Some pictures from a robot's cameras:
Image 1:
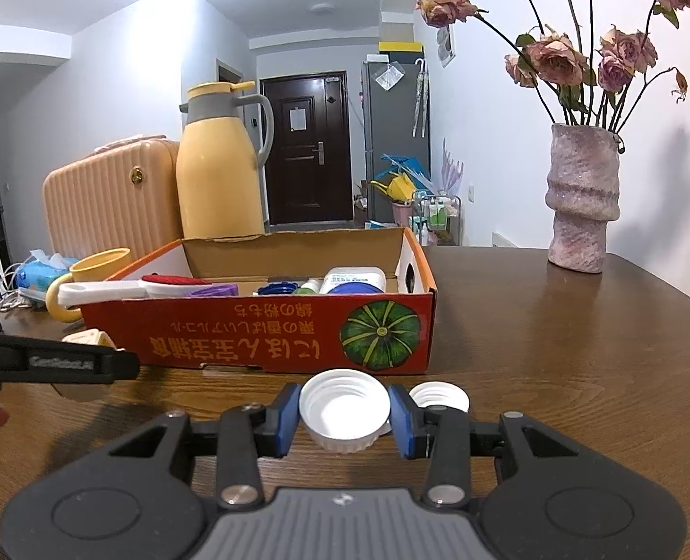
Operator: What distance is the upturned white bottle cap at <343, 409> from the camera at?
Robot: That's 134 mm.
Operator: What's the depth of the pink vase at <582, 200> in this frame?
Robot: The depth is 449 mm.
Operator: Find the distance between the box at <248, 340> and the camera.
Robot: Its depth is about 266 mm.
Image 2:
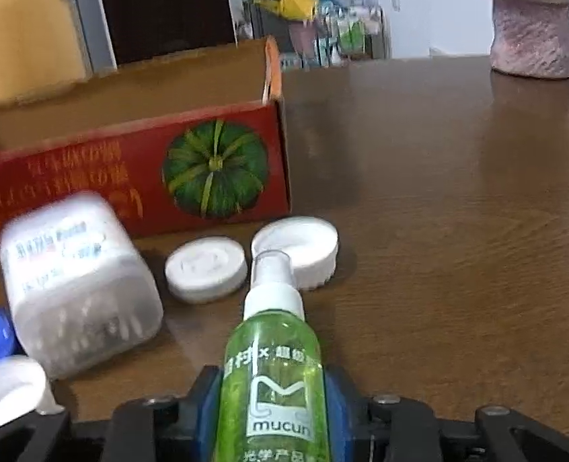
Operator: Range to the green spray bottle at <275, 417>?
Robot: 113 mm, roughly.
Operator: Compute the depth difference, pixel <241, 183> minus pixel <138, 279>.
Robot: Close to 78 mm.
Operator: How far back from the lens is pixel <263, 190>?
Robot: The depth is 282 mm.
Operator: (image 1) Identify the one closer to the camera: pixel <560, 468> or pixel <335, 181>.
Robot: Pixel <560, 468>.
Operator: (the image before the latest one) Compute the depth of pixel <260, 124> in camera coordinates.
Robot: 4494 mm.
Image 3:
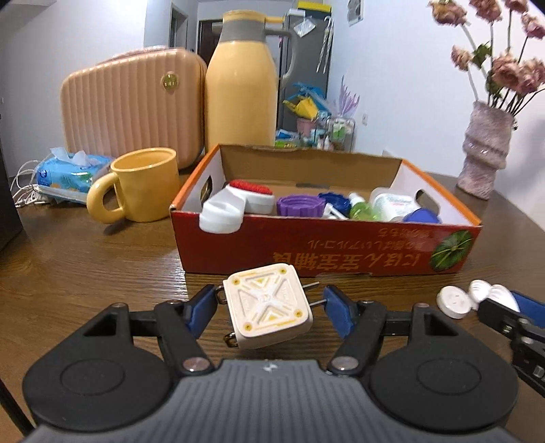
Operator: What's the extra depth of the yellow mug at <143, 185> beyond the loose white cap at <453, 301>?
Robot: 83 mm, approximately.
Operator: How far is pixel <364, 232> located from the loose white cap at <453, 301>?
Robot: ~128 mm
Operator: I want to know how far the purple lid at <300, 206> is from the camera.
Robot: Close to 272 mm.
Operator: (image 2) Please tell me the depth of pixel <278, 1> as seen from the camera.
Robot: 2632 mm from the camera.
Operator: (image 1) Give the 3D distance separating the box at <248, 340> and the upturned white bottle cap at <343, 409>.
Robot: Close to 153 mm.
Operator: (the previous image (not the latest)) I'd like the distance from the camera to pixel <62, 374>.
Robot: 198 mm.
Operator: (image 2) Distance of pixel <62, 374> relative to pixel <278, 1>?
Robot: Looks like 2793 mm.
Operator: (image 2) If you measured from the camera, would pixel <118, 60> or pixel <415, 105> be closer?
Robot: That would be pixel <415, 105>.
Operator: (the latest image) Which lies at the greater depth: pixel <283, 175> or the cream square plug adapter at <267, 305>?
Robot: It would be pixel <283, 175>.
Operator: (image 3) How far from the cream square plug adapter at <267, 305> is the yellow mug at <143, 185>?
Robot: About 246 mm, straight-line.
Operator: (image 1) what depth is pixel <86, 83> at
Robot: Pixel <86, 83> sits about 2238 mm away.
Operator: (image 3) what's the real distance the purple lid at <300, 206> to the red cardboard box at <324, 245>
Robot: 66 mm or so.
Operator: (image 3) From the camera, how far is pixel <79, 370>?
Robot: Pixel <79, 370> sits about 44 mm away.
